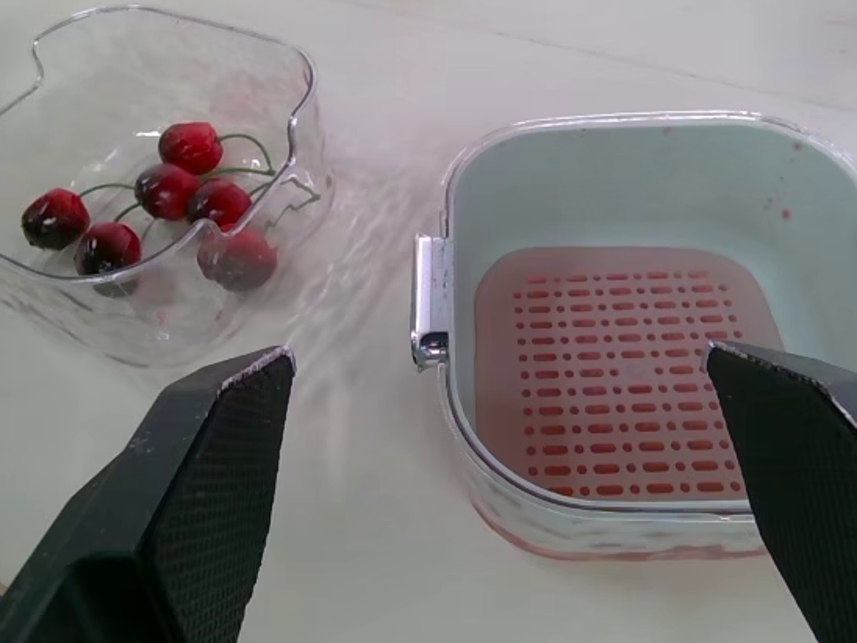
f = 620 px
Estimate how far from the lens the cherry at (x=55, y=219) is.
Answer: 29.6 centimetres.
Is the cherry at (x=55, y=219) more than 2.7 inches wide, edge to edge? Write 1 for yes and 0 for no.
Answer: 0
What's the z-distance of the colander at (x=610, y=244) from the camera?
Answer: 27.4 centimetres.
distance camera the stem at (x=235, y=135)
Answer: 34.2 centimetres.
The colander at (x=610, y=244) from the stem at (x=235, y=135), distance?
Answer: 21.2 centimetres.
